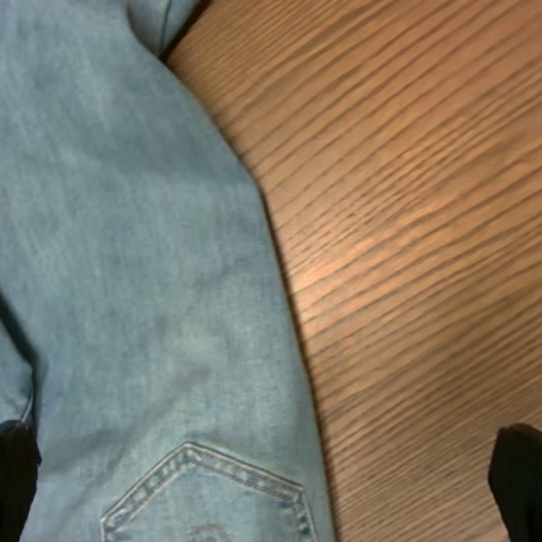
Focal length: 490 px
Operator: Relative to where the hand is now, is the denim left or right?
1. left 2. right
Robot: 1
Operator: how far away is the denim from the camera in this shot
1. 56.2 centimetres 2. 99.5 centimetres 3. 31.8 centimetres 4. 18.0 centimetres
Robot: 3
